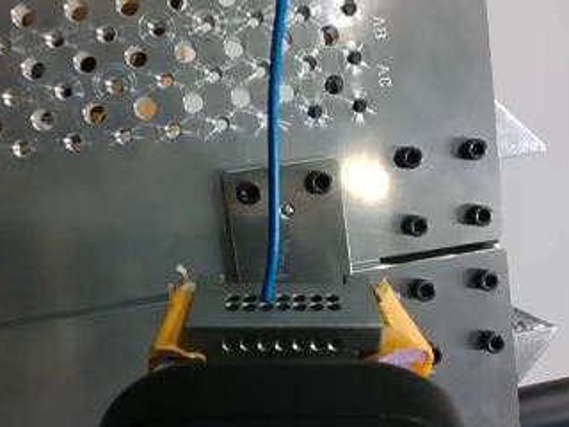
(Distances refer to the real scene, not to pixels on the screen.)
Query: The spot at <424, 27> from the spot at <443, 77>, distance?
Result: around 0.023 meters
Query: Work out how far the spot at <79, 378> is from the spot at <383, 221>.
Result: around 0.148 meters
Query: Guess how far the spot at <285, 281> is from the lens.
Result: around 0.230 meters
Query: Compute the depth of the spot at <424, 27> in camera coordinates.
Result: around 0.235 meters
Query: What depth would a depth sensor at the camera report for the spot at <443, 77>?
Result: around 0.238 meters
